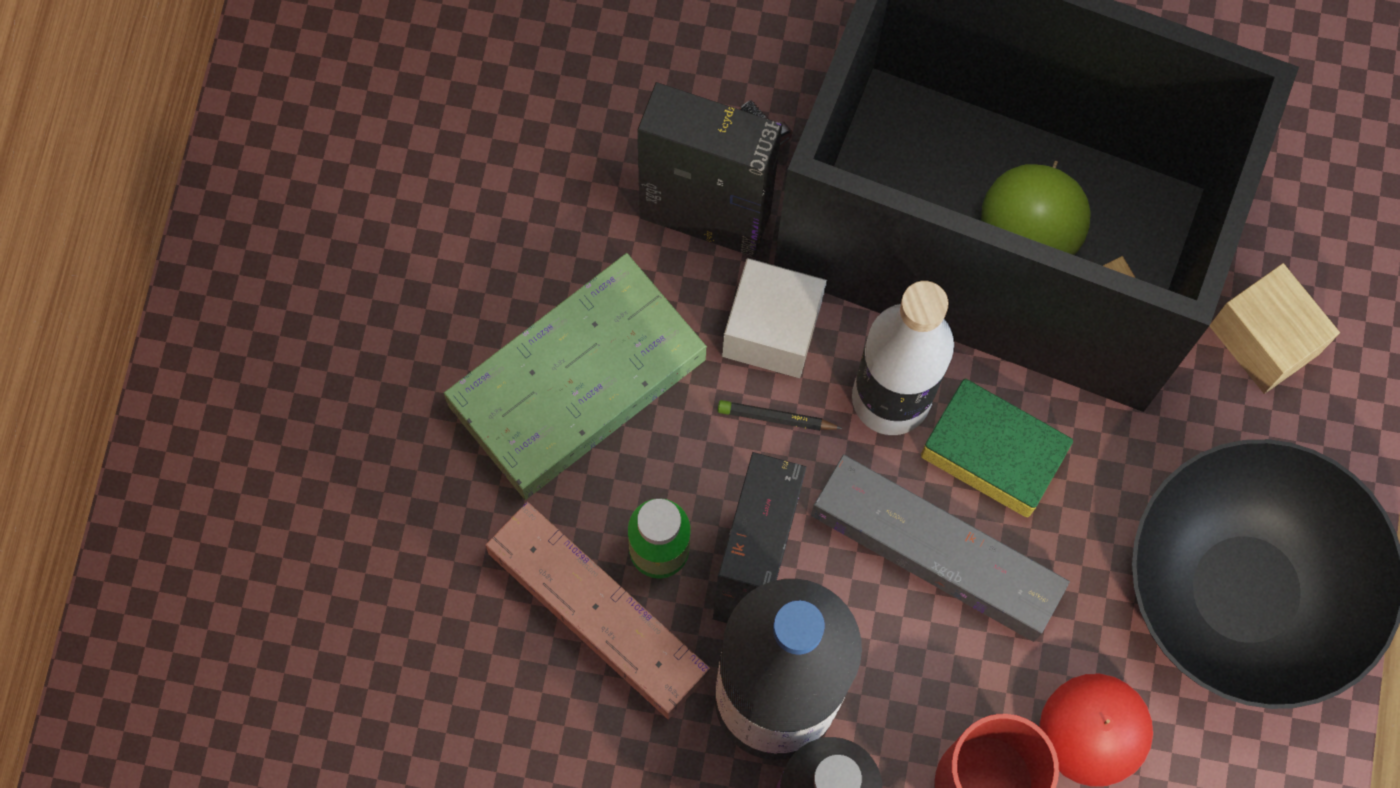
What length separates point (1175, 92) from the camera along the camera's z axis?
1.666 m

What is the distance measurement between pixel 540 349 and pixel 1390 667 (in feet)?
3.486

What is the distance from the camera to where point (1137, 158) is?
70.55 inches

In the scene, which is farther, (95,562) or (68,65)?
(95,562)

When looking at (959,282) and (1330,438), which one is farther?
(1330,438)

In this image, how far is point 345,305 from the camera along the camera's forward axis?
1765 millimetres

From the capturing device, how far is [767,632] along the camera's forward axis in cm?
141.8

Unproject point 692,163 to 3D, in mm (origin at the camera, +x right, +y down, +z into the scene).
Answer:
(-5, -163, 1637)

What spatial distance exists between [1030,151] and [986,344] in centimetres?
16.8

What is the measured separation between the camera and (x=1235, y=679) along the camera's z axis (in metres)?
1.675

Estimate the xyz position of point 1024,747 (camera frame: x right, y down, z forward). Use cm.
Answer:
(23.1, 25.1, 164.7)

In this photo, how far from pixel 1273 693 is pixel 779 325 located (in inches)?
17.42

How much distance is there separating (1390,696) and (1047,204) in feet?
2.871

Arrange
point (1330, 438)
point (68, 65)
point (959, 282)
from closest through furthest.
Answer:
point (68, 65) → point (959, 282) → point (1330, 438)

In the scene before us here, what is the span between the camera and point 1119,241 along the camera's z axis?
5.857ft

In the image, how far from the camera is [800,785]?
1.523m

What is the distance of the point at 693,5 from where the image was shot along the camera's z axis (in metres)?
1.836
